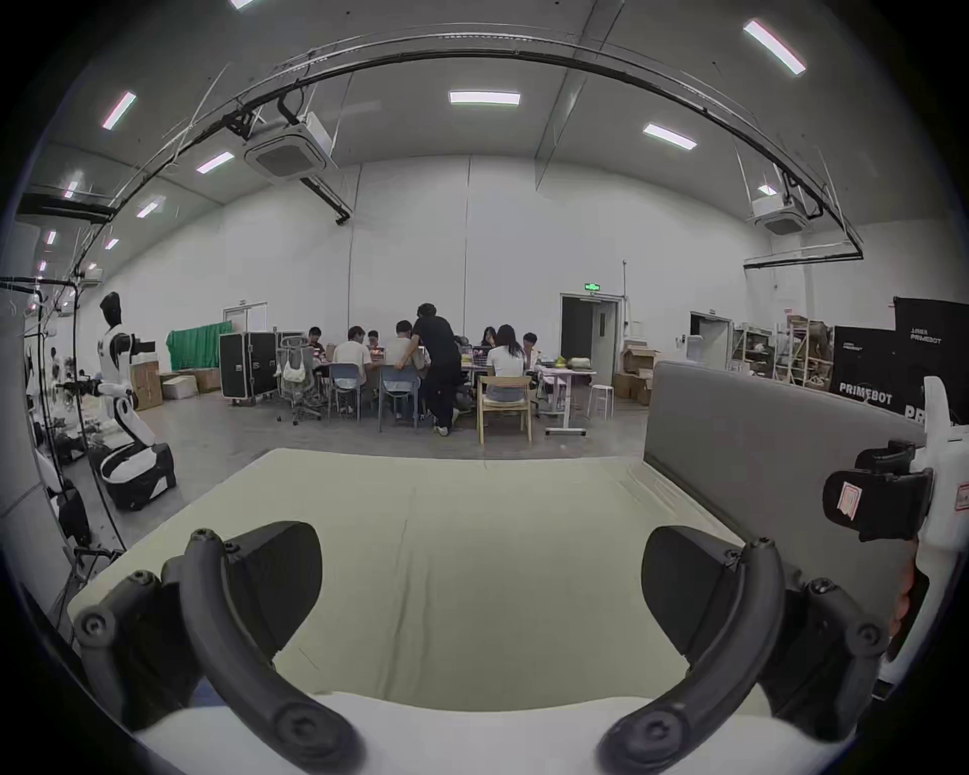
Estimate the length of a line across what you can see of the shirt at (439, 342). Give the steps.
Physical span ≈ 62.3 cm
Edge pixels: (423, 317), (455, 365)
Apparent span = √((455 - 423)² + (365 - 317)²) = 58 px
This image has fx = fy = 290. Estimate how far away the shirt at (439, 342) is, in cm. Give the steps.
Distance from the camera = focal length · physical span / apparent span = 290 · 62.3 / 58 = 311.5 cm
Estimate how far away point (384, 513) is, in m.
0.864
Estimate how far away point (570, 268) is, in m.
5.751
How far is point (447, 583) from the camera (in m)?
0.588
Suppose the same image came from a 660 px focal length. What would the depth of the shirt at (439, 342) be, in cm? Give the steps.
Distance from the camera = focal length · physical span / apparent span = 660 · 62.3 / 58 = 708.9 cm
